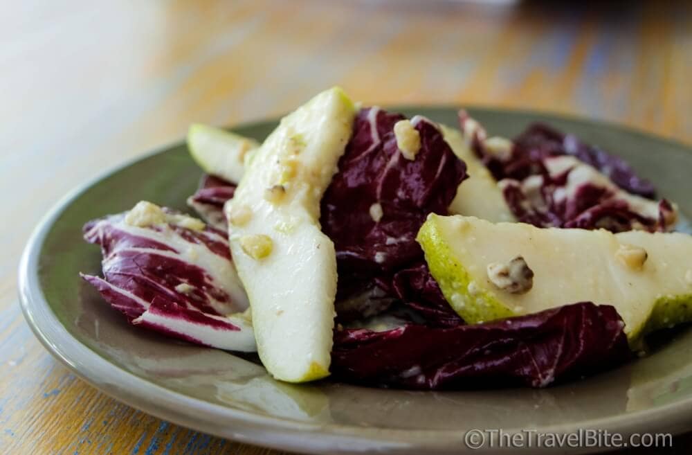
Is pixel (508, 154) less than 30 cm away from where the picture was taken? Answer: no
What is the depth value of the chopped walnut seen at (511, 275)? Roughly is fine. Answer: 33 cm
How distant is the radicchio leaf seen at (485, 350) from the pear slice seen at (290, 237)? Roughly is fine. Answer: 7 cm
